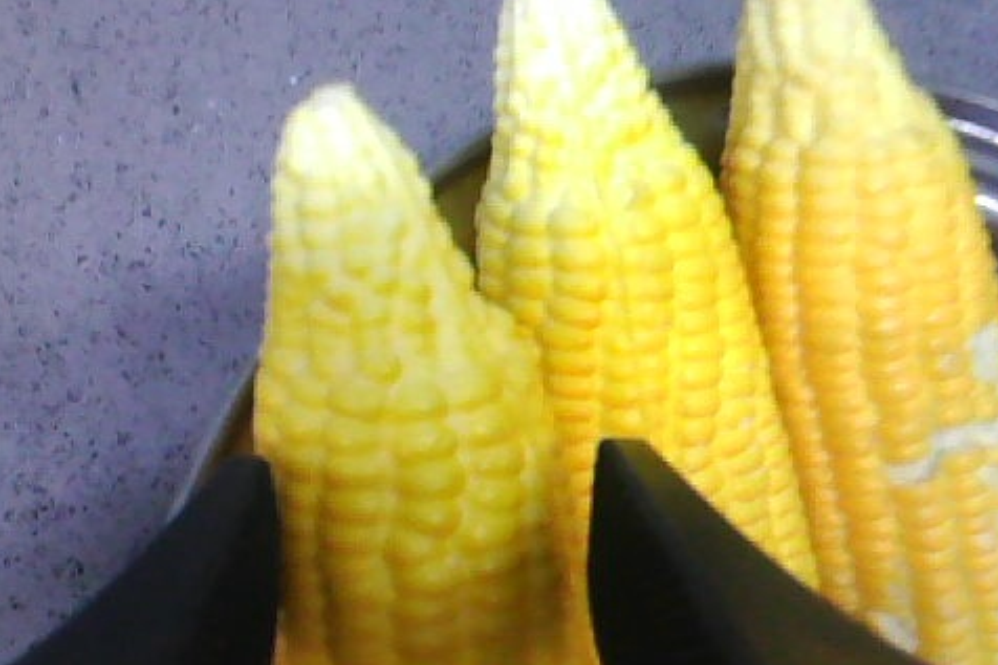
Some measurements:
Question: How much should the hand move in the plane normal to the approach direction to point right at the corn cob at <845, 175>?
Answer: 66 millimeters right; 24 millimeters up

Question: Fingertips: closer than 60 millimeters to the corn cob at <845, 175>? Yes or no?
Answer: no

